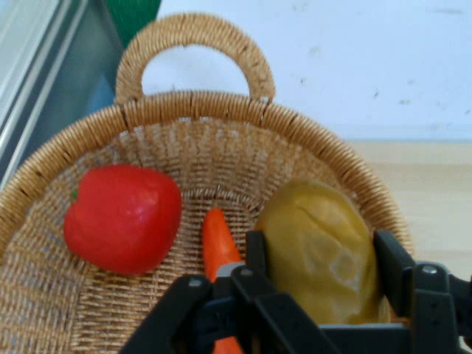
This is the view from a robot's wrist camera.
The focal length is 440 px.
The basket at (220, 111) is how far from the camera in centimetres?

About 31.8 centimetres.

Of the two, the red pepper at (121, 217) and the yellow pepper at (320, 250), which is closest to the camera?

The yellow pepper.

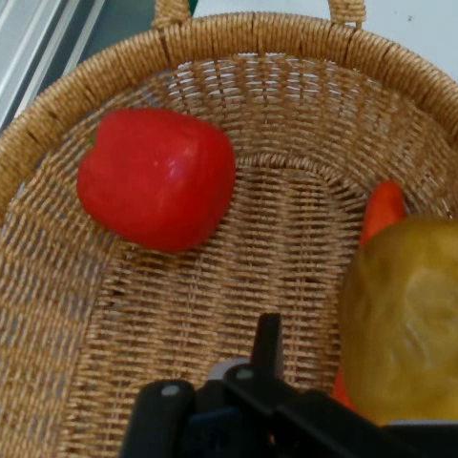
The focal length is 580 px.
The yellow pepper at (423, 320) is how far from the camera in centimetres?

About 21.5 centimetres.

